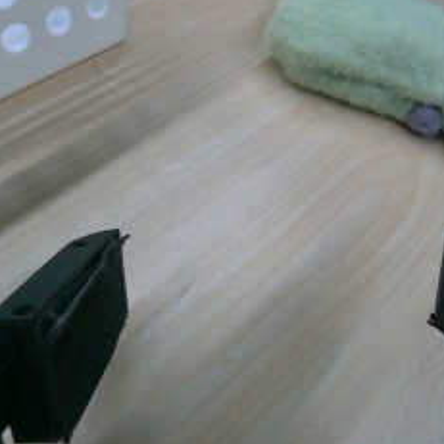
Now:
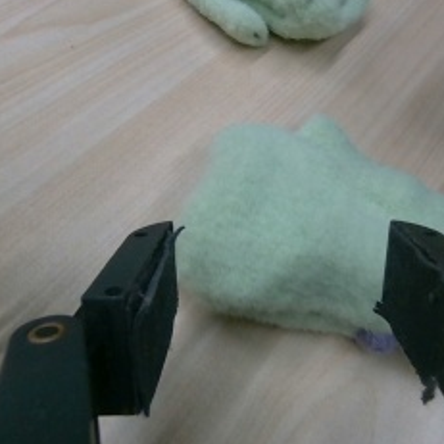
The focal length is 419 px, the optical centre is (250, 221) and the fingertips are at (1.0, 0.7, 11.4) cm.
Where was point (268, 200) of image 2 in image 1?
out of view
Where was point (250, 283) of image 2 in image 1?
[334, 44]
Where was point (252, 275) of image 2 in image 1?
[336, 38]
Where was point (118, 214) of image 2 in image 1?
[222, 22]
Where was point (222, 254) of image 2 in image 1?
[313, 22]
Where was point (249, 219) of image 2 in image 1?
[336, 2]
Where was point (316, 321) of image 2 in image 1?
[378, 94]
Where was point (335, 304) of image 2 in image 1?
[397, 74]
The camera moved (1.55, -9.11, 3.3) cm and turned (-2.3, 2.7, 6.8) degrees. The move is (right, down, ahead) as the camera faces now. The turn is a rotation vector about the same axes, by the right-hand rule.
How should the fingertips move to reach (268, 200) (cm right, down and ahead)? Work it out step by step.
Match in image 1: out of view, so can't triangulate
Estimated depth ≈ 12.5 cm
Right of the camera = (x - centre x) × depth / focal length = (268 - 250) × 12.5 / 419 = 0.5 cm
Down from the camera = (y - centre y) × depth / focal length = (200 - 221) × 12.5 / 419 = -0.6 cm
From the fingertips = (right, down, depth) - fingertips = (0.5, -0.6, 12.5) - (1.0, 0.7, 11.4) = (-0.5, -1.3, 1.1) cm
Between the fingers? no
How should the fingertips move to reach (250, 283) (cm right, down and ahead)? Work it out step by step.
Match in image 1: (334, 44)
Lens distortion: small
With the camera's turn undone = (334, 44) rotated by (2.3, -2.7, -6.8) degrees = (292, 18)
Parallax in y = 18 - 283 = -265 px
Pixels from centre = 18 - 221 = -203 px
Depth = (focal length × move down - pixels from centre × move ahead) / parallax = (419 × (-9.11) - (-203) × 3.3) / (-265) = (-3817.09 - (-669.9)) / (-265) = -3147.19 / (-265) = 11.9 cm
Right of the camera = (x - centre x) × depth / focal length = (250 - 250) × 11.9 / 419 = 0.0 cm
Down from the camera = (y - centre y) × depth / focal length = (283 - 221) × 11.9 / 419 = 1.8 cm
From the fingertips = (right, down, depth) - fingertips = (0.0, 1.8, 11.9) - (1.0, 0.7, 11.4) = (-1.0, 1.1, 0.5) cm
Between the fingers? maybe
